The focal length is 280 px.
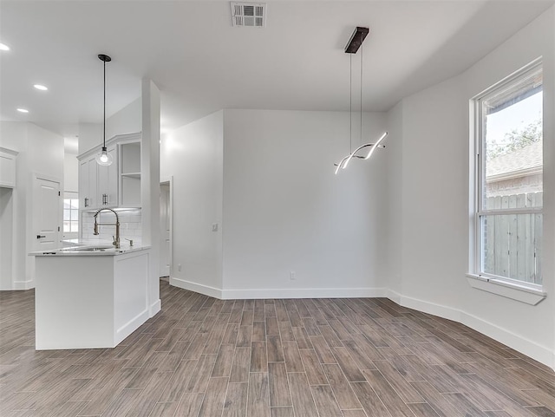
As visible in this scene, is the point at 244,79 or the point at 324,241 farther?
the point at 324,241

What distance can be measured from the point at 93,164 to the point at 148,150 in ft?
6.38

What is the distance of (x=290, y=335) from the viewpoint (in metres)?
3.13

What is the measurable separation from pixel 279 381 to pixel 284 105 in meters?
3.79

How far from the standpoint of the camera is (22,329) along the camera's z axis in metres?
3.34

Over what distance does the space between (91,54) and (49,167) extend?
3927 millimetres

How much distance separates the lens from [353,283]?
15.4 ft

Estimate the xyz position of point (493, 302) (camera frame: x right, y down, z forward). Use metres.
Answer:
(2.35, 1.03, 3.06)

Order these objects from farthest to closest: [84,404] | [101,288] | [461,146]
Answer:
1. [461,146]
2. [101,288]
3. [84,404]

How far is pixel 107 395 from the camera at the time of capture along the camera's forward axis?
207cm

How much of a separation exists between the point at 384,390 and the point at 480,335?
1733 millimetres

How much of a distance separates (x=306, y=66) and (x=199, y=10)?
1.36 metres

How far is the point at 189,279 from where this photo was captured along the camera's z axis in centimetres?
519

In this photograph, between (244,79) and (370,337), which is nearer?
(370,337)

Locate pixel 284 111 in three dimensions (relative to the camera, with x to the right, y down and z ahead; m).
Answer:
(0.11, -1.62, 4.70)

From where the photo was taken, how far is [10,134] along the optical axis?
529 cm

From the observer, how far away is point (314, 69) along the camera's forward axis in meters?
3.43

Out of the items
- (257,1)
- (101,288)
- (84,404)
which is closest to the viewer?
(84,404)

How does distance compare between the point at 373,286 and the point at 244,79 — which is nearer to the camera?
the point at 244,79

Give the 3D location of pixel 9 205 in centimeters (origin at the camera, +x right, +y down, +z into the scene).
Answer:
(-500, -5, 526)

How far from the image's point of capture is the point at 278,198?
466cm

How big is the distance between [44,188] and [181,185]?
2.92 meters

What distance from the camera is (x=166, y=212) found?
20.5 feet
